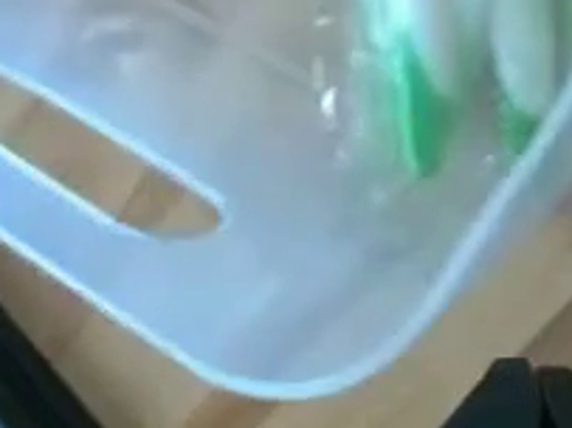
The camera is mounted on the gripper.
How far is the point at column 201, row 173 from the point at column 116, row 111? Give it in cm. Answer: 2.7 cm.
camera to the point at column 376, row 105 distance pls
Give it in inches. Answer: 6.8 in.
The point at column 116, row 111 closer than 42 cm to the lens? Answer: Yes.
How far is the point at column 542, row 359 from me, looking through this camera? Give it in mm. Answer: 163 mm.
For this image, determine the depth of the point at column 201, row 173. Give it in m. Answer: 0.203 m.
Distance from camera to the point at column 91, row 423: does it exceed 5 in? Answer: Yes.
